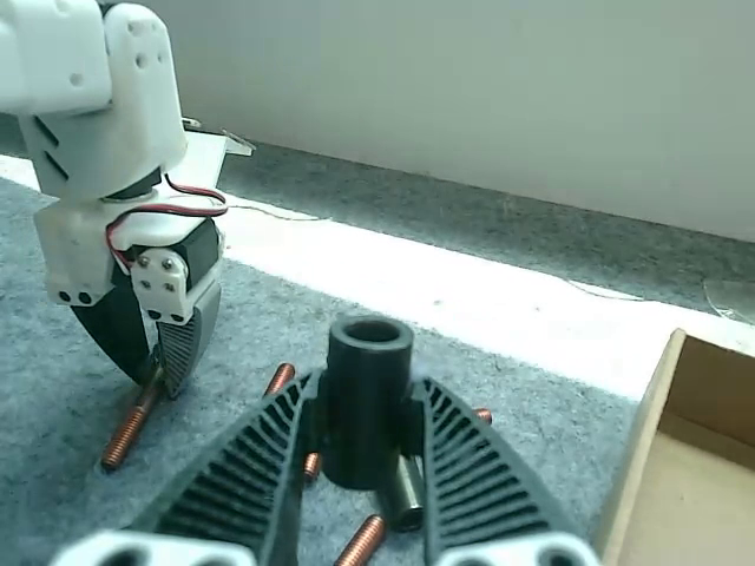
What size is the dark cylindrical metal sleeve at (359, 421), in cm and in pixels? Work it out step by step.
Real size ~ 4.1 cm
Opposite edges: (351, 487), (374, 316)
Size in pixels = sqrt((374 - 351)**2 + (487 - 316)**2) = 173 px
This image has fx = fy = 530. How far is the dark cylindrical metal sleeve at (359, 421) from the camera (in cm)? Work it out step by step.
Distance from the camera = focal length * real size / size in pixels = 530 * 4.1 / 173 = 12.6 cm
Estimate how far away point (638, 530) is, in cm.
22.1
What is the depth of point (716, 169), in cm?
39.7
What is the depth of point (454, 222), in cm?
43.0
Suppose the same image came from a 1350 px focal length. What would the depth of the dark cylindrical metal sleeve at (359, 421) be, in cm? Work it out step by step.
Distance from the camera = focal length * real size / size in pixels = 1350 * 4.1 / 173 = 32.0 cm
